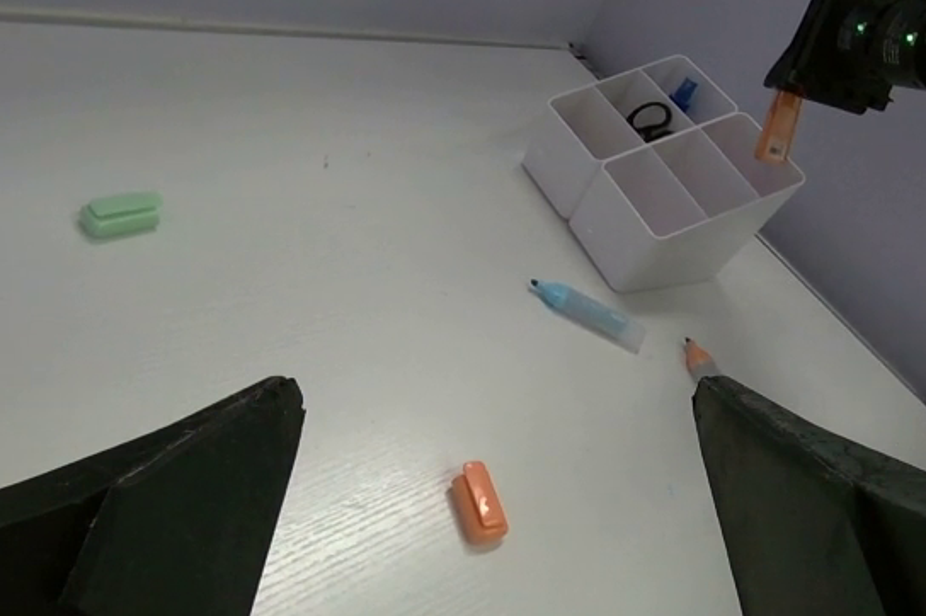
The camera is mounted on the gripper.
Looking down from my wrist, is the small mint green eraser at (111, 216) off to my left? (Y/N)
Y
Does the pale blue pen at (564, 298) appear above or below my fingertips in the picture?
Above
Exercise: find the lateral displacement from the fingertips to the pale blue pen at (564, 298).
Right: 40 mm
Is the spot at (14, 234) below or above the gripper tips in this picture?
Above
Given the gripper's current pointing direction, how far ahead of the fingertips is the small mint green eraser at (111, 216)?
Approximately 222 mm
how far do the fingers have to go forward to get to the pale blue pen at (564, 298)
Approximately 266 mm
